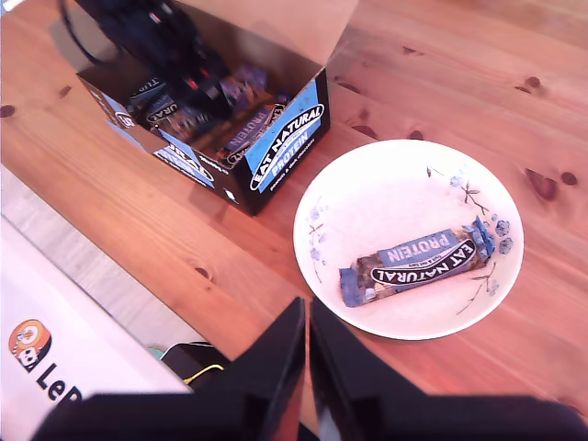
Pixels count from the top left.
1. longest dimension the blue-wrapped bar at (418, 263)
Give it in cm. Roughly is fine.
14 centimetres
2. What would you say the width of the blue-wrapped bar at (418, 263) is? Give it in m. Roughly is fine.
0.04 metres
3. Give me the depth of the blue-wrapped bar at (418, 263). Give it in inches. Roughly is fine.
14 inches
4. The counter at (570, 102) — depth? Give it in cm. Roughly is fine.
45 centimetres
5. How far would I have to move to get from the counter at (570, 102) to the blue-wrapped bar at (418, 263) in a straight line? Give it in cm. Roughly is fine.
27 centimetres
